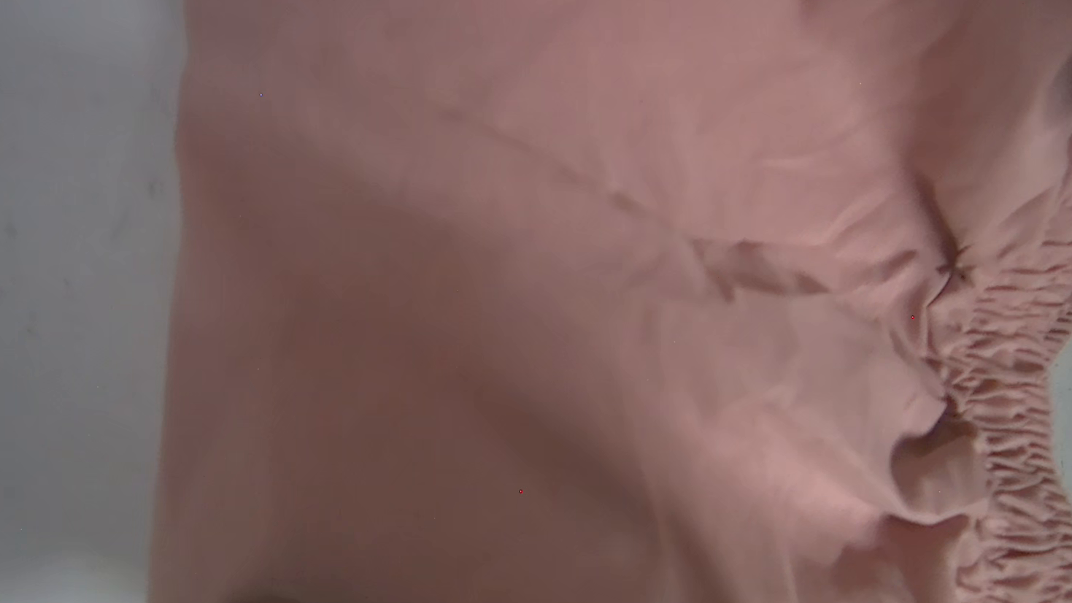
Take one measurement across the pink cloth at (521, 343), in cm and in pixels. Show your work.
Actual size ≈ 27.6 cm
Edge pixels: (171, 340), (1057, 349)
Apparent size = √((1057 − 171)² + (349 − 340)²) = 886 px
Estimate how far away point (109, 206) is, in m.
0.115
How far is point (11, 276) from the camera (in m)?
0.109
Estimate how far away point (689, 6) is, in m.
0.131
